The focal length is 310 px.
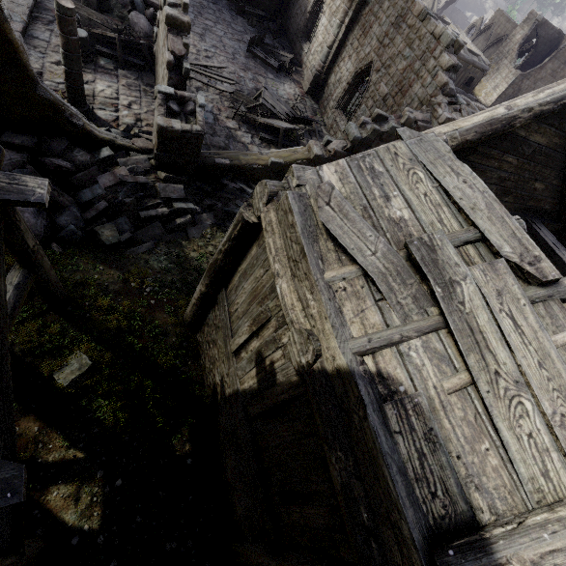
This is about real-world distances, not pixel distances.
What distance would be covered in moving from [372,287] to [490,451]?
73.8 inches

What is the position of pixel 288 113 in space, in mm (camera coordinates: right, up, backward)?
(328, 9287, -17046)

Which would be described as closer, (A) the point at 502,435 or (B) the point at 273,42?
(A) the point at 502,435

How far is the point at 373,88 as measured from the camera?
15.2 metres

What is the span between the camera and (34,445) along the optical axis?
594 centimetres

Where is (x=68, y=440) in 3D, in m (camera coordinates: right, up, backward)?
(-4.17, -3.08, -6.15)

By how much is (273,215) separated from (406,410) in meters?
3.04

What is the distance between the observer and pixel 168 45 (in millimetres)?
10178

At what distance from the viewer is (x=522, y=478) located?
2500 mm

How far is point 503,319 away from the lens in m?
3.03

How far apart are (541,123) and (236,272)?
19.3ft

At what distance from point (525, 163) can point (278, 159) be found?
8.35m

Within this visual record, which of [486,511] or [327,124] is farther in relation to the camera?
[327,124]

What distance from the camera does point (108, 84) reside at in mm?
13134

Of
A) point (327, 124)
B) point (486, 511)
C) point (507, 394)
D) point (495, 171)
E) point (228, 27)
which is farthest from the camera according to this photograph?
point (228, 27)

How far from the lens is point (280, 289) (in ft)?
13.4

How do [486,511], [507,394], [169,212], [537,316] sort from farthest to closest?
1. [169,212]
2. [537,316]
3. [507,394]
4. [486,511]

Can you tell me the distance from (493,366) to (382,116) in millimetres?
11596

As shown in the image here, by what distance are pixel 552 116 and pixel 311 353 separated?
226 inches

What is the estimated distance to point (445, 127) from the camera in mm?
4674

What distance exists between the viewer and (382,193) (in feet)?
13.6

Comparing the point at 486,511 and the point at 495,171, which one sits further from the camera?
the point at 495,171

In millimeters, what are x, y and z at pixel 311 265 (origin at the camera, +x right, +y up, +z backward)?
(351, 213, -3713)
